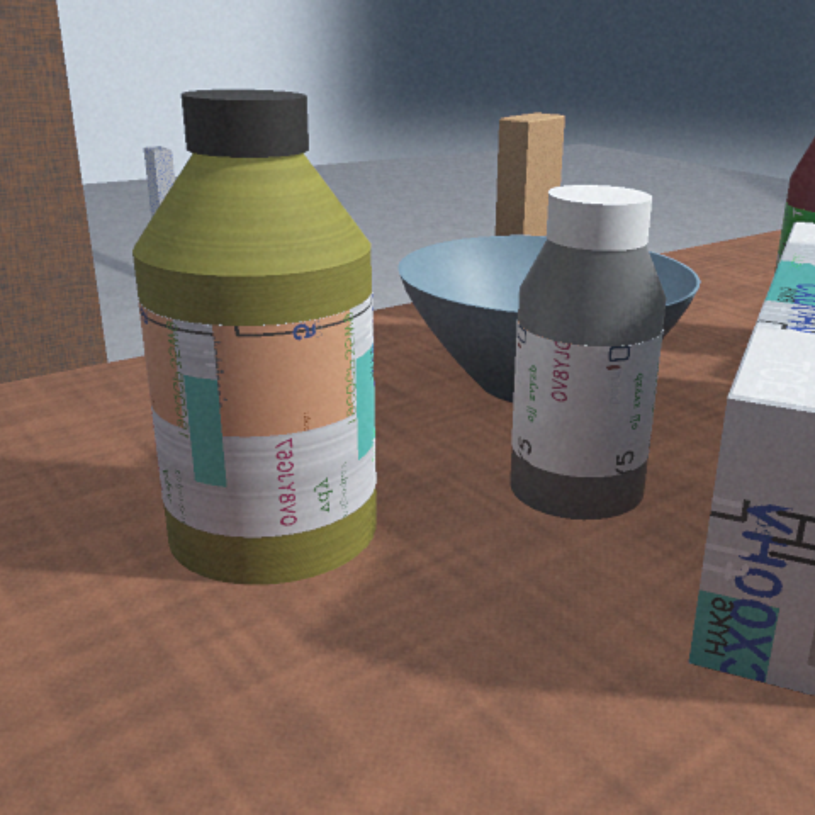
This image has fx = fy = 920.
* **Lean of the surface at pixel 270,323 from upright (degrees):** 2
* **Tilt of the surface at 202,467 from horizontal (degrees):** 90
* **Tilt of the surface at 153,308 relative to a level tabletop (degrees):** 89
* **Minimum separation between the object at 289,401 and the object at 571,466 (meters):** 0.046
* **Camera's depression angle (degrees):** 23
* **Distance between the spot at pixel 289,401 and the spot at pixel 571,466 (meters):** 0.091
